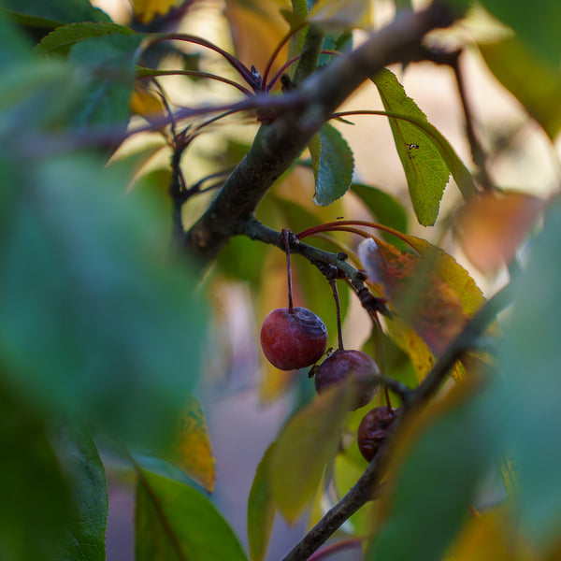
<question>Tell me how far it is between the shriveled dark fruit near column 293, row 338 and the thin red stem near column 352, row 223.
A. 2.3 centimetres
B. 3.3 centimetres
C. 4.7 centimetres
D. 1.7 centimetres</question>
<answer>B. 3.3 centimetres</answer>
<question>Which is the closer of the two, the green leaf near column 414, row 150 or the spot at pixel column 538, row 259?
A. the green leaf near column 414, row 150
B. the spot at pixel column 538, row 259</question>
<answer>B. the spot at pixel column 538, row 259</answer>
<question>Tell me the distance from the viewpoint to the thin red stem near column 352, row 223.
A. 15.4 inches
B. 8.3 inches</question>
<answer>B. 8.3 inches</answer>
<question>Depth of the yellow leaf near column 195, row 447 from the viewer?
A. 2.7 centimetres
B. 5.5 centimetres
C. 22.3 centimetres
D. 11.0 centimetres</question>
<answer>C. 22.3 centimetres</answer>
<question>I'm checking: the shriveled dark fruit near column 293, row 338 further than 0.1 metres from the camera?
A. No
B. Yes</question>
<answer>B. Yes</answer>
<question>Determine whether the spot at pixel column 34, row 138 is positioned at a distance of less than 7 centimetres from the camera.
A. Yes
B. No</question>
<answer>B. No</answer>
